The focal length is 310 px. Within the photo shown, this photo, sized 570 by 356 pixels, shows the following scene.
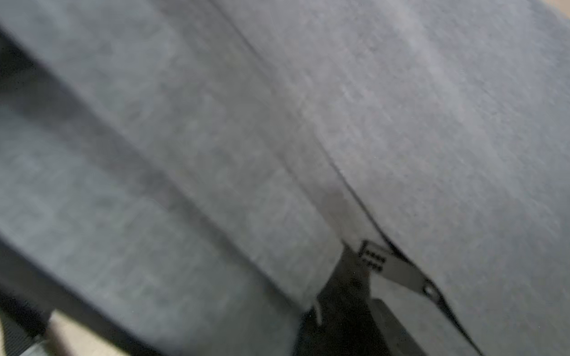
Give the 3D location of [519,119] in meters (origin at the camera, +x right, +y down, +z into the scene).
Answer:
(0.146, -0.035, 0.191)

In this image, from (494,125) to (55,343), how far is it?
26.9 cm

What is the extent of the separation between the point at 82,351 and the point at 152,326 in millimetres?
123

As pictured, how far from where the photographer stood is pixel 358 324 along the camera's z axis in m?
0.100

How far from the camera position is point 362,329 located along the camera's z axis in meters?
0.096

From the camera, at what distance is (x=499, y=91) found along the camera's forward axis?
0.190 meters

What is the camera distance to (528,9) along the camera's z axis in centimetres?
23.1

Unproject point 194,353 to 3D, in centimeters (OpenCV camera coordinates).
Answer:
(-2.4, 4.3, 8.4)

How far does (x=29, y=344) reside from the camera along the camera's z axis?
6.45 inches

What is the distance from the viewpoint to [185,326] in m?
0.086

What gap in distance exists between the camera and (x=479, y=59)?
0.192 metres

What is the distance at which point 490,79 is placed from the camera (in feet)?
0.622

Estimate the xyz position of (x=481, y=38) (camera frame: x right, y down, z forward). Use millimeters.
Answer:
(131, -87, 200)

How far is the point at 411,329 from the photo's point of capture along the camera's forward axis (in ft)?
0.541
